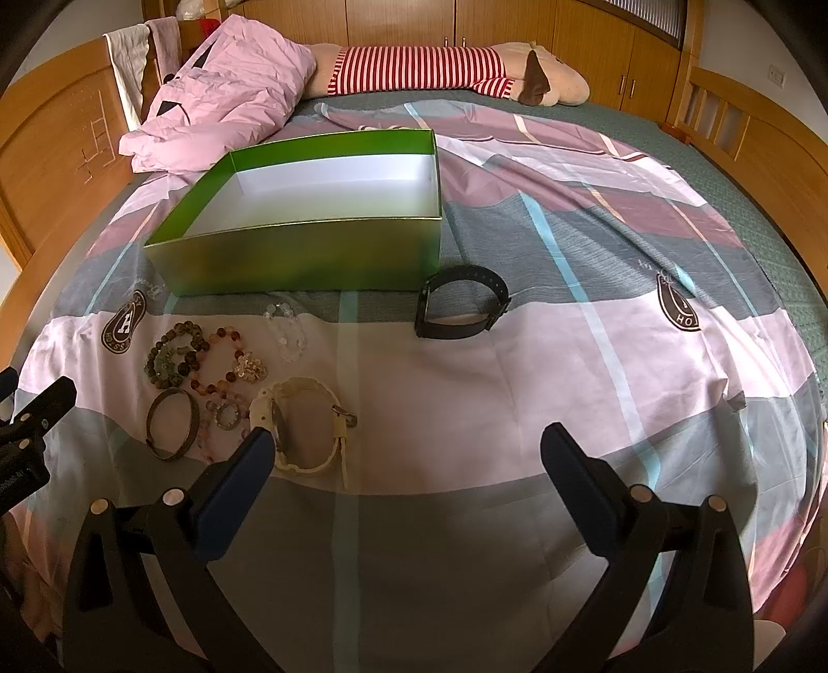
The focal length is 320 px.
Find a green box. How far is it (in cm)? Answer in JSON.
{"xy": [335, 211], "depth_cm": 33.7}
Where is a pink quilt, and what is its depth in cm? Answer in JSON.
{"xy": [231, 99], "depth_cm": 44.3}
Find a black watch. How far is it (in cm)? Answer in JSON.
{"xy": [467, 272], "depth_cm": 25.7}
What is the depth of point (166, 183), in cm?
46.2
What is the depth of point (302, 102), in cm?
71.2
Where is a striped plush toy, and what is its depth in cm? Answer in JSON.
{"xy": [343, 71], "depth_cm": 67.8}
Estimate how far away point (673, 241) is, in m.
0.322
